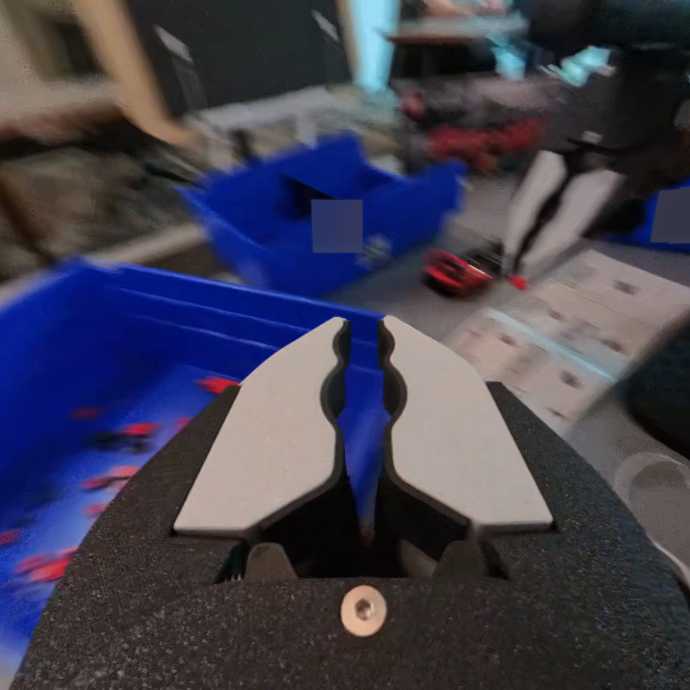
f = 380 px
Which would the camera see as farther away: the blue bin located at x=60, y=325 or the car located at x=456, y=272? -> the car
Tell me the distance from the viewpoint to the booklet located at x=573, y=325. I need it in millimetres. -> 369 millimetres
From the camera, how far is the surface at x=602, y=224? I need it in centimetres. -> 23.6 centimetres
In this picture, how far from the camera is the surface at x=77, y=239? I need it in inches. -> 92.0 inches
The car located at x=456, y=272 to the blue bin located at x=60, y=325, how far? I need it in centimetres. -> 38.0 centimetres
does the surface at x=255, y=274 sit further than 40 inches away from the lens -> no
